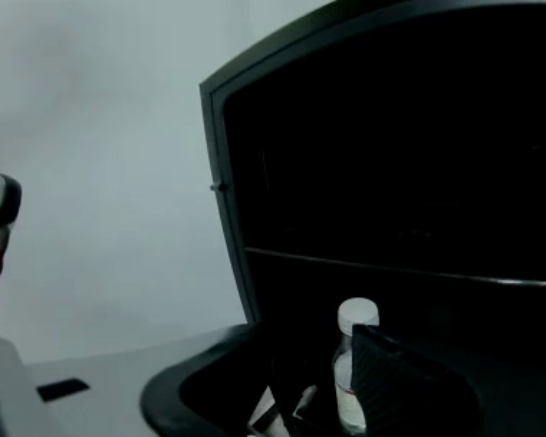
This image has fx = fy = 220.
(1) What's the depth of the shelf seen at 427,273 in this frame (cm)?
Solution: Close to 11.2 centimeters.
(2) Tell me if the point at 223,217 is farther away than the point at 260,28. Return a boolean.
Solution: false
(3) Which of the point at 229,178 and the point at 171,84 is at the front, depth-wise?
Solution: The point at 229,178 is closer.
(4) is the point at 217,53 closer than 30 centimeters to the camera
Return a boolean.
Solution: false
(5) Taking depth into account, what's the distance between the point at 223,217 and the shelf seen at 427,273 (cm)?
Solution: 19.1 centimeters or so.
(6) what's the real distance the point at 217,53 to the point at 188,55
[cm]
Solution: About 10.0 centimeters.
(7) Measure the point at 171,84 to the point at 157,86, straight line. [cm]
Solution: Estimated: 4.0 centimeters.
